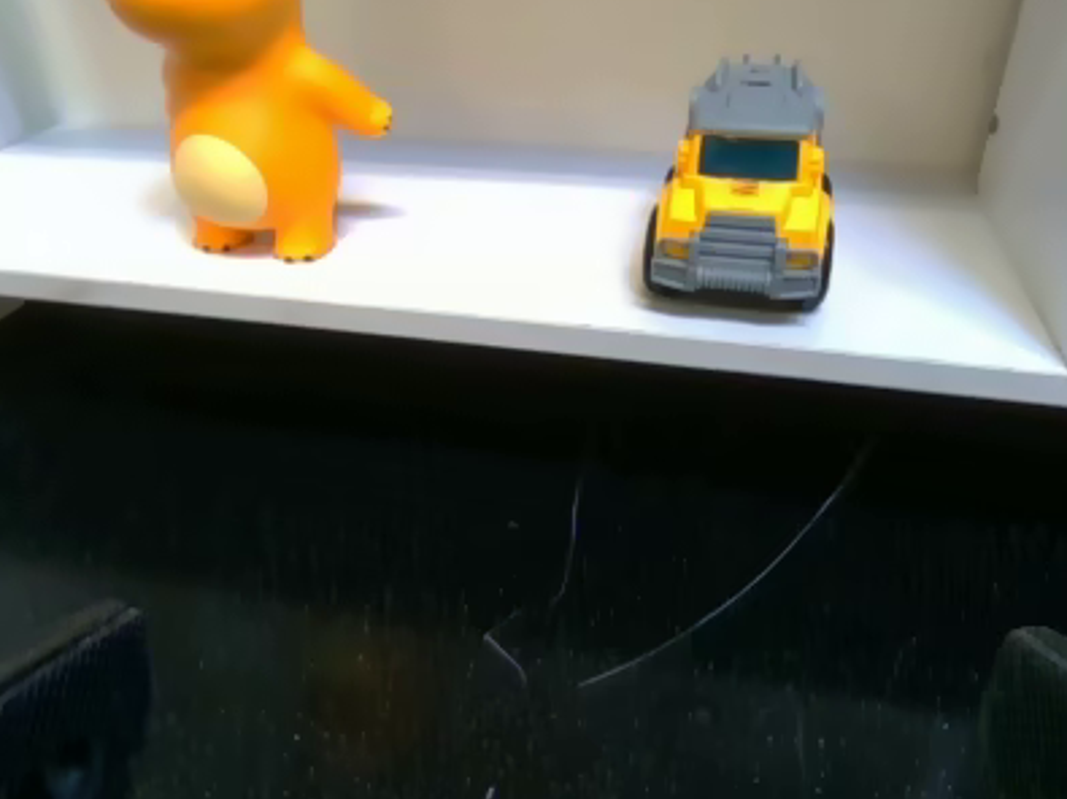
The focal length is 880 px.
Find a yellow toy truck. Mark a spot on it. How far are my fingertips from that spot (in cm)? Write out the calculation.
Where the fingertips would meet: at (526, 724), depth ≈ 9.6 cm
Yellow toy truck: at (744, 233), depth ≈ 28.0 cm
Forward = object depth − fingertip depth = 28.0 − 9.6 = 18.4 cm
Right of the fingertips ≈ 7.0 cm
Down from the fingertips ≈ -8.9 cm
Distance = √(forward² + right² + down²) = √(18.4² + 7.0² + (-8.9)²) = 21.6 cm
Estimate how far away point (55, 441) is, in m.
0.413
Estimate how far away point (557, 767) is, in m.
0.261
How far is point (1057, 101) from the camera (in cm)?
31.5
